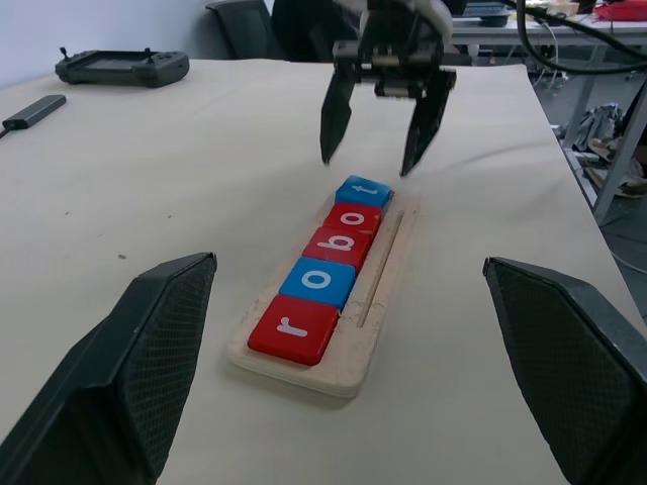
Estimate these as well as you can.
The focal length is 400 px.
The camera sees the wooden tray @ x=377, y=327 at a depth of seven inches.
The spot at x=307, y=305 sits seven inches from the camera.
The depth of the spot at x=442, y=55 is ten inches.
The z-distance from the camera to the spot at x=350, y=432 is six inches.
